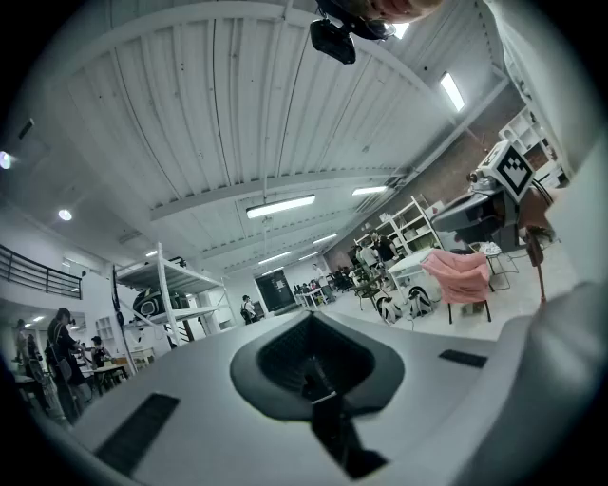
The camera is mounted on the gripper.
<question>Of the spot at pixel [329, 173] and the spot at pixel [306, 161], is the latter farther from the camera?</question>
<answer>No.</answer>
<question>Estimate how far from the lens the spot at pixel [361, 173] is. In centimeters, please. Roughly is fine.</question>
<answer>~278 cm.</answer>
<question>I want to know how far the spot at pixel [287, 110] is from the camera. In centimeters, please. Roughly is fine.</question>
<answer>~124 cm.</answer>
<question>Checking: how far is the spot at pixel [329, 173] from the spot at pixel [306, 161]? In centimeters, please. Roughly is fine.</question>
<answer>~56 cm.</answer>
<question>Find the depth of the spot at pixel [218, 178]. In centimeters, please. Roughly is fine.</question>
<answer>~168 cm.</answer>
<question>i need the depth for the spot at pixel [256, 179]
In centimeters, please. Roughly is fine.</question>
<answer>~204 cm.</answer>
<question>How far is it from the spot at pixel [275, 206] over to the spot at pixel [218, 178]? In centimeters, please. Roughly is fine.</question>
<answer>~94 cm.</answer>
<question>The spot at pixel [361, 173] and the spot at pixel [287, 110]: distance? In centimeters, please. Roughly is fine.</question>
<answer>~207 cm.</answer>
